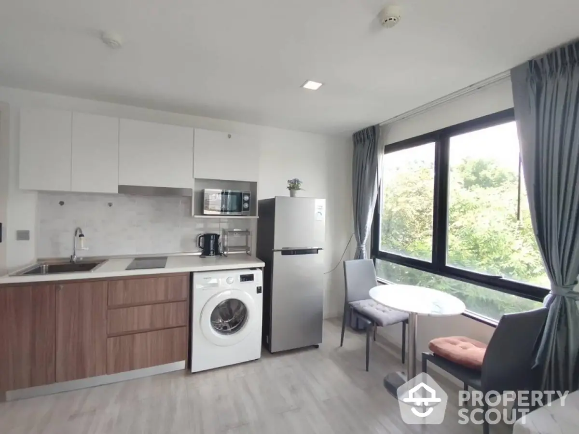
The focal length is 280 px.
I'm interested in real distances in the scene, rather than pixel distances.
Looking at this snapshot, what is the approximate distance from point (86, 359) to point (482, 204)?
3405mm

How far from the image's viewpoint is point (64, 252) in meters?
2.56

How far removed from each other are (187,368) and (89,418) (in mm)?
749

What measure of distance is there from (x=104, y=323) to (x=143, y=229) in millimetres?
957

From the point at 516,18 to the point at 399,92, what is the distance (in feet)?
3.18

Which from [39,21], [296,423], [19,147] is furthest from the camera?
[19,147]

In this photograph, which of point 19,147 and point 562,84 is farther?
point 19,147

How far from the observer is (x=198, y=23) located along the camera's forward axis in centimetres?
151

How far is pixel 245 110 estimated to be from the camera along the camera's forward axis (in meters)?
2.82

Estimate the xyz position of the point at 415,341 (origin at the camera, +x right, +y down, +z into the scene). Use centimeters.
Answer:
(97, 96, 212)

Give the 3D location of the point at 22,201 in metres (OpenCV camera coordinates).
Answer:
(-2.33, -0.13, 2.41)

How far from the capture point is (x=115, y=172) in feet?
7.95

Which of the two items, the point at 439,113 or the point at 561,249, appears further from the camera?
the point at 439,113

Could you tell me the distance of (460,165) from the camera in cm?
248

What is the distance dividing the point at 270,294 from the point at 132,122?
2.04m

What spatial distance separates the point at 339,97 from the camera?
8.08 ft

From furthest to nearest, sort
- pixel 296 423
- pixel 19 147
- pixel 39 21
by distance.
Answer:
pixel 19 147 → pixel 296 423 → pixel 39 21

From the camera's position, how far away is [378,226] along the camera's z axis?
3479 mm

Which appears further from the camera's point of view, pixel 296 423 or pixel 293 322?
pixel 293 322

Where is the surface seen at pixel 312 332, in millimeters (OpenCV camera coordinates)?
(245, 1212, 2889)

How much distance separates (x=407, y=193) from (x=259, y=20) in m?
2.30

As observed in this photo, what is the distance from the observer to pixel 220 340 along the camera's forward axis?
2447mm

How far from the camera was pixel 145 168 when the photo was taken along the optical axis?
2514mm
